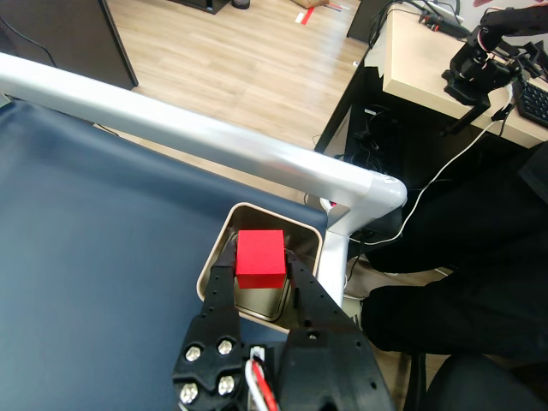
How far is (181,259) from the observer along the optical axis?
0.832 feet

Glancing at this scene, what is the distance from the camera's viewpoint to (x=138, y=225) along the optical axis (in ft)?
0.86

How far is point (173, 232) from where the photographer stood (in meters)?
0.26

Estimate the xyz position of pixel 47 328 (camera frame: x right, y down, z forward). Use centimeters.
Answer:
(-22.5, 12.5, 21.0)

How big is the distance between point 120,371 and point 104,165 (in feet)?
0.78

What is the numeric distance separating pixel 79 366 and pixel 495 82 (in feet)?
2.35

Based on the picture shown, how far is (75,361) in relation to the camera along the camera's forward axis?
0.20 metres

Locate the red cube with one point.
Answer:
(260, 257)

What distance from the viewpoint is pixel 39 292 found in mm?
222

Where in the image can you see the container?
[220,250]

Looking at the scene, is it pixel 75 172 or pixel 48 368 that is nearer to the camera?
pixel 48 368

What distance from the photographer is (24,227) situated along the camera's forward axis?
0.800 ft

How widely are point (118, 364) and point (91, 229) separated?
0.501ft

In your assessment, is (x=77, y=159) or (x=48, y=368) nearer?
(x=48, y=368)

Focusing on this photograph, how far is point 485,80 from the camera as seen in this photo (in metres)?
0.36

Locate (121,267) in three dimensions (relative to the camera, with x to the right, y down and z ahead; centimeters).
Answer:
(-17.1, 7.3, 24.5)

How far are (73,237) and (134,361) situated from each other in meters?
0.16

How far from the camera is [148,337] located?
0.727 feet
